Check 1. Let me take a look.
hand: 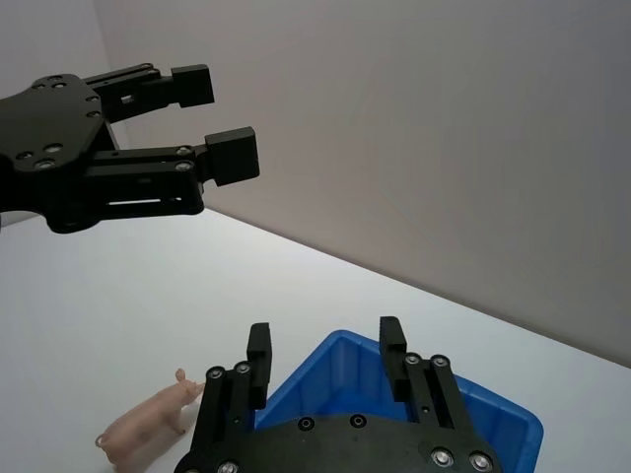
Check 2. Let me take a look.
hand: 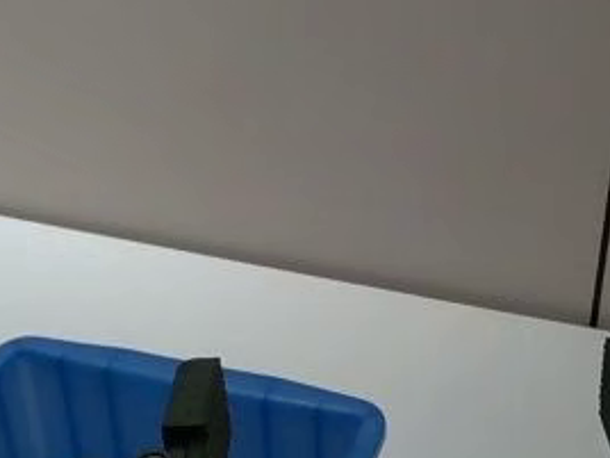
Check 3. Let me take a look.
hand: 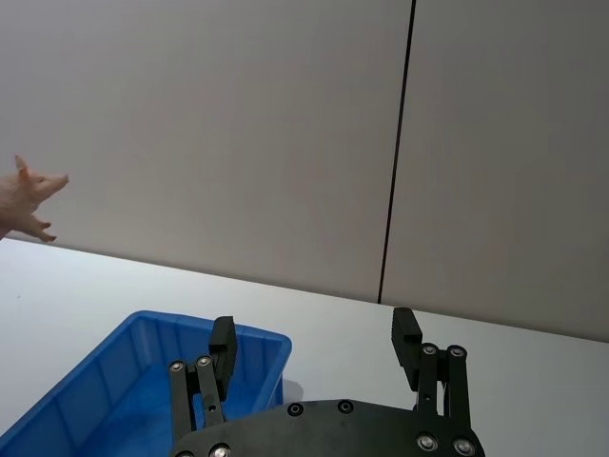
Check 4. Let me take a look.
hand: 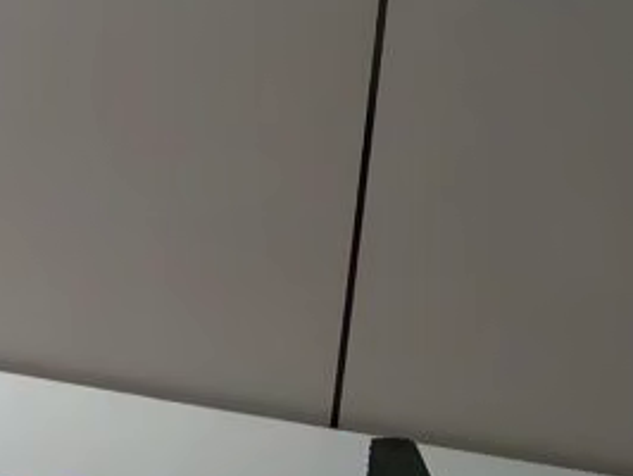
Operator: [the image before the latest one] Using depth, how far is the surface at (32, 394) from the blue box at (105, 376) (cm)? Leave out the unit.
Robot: 10.8
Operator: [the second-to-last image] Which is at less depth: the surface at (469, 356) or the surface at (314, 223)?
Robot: surface at (469, 356)
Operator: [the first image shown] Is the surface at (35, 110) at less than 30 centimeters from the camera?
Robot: yes
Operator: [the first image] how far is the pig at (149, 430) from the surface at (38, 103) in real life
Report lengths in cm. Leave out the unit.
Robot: 27.0
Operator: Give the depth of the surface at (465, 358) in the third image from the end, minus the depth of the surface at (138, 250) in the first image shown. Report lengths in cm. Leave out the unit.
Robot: -11.6
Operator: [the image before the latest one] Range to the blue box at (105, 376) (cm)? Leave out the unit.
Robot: 35.4
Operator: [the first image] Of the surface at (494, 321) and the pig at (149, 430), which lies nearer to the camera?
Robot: pig at (149, 430)
